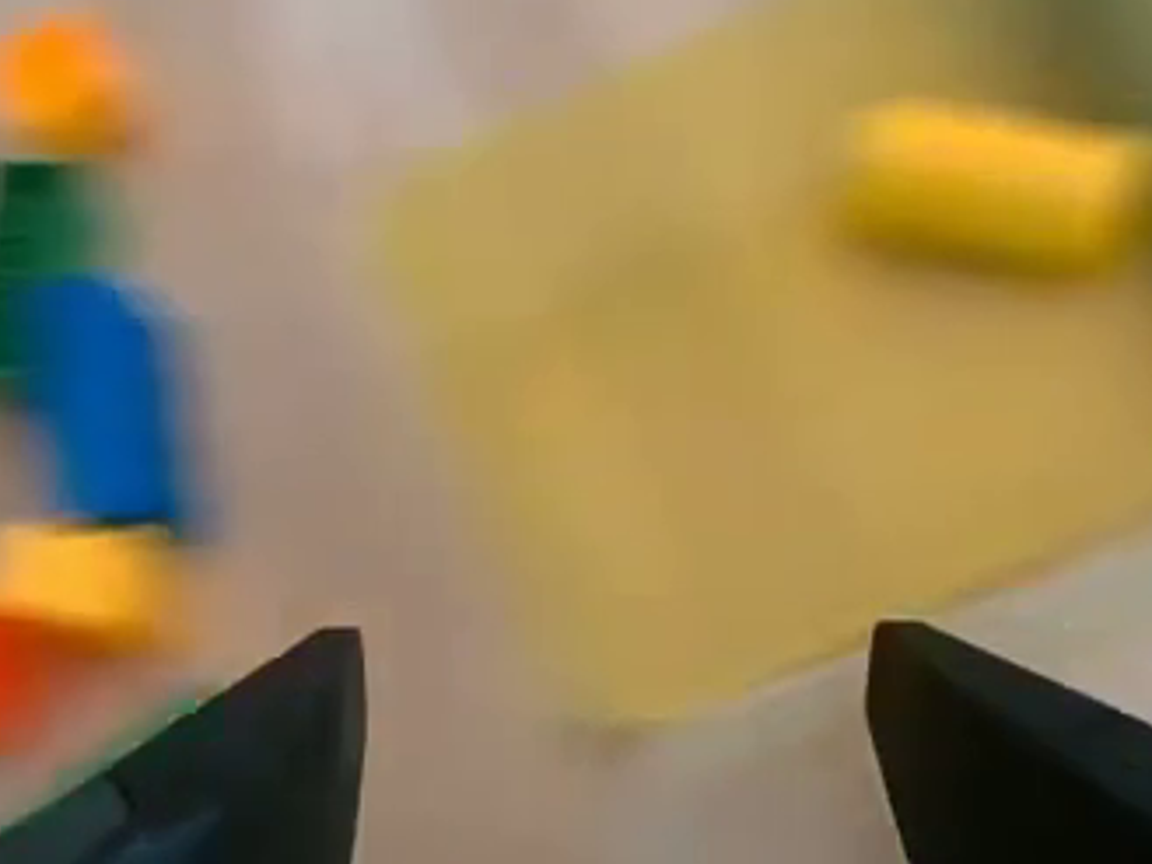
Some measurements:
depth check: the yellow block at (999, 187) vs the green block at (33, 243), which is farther the green block
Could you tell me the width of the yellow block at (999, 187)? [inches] 1.3in
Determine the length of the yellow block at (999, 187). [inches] 2.8in
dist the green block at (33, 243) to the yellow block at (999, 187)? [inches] 9.6in
